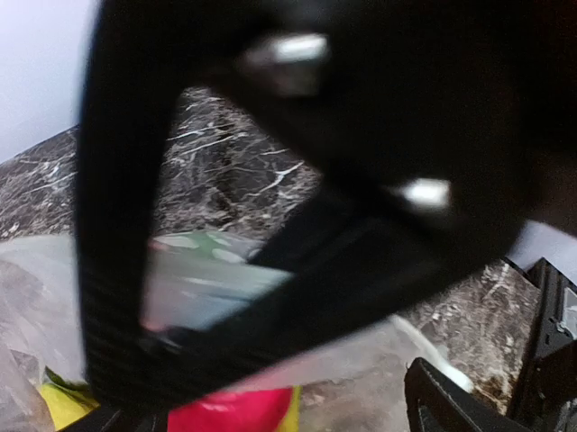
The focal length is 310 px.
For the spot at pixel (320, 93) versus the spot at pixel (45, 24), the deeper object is the spot at pixel (45, 24).
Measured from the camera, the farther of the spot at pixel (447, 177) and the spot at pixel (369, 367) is the spot at pixel (369, 367).
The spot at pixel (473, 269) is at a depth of four centimetres.
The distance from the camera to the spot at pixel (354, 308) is four centimetres.
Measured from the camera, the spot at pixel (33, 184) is thirty-three centimetres away.
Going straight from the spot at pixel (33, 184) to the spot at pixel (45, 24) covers twenty-five centimetres.
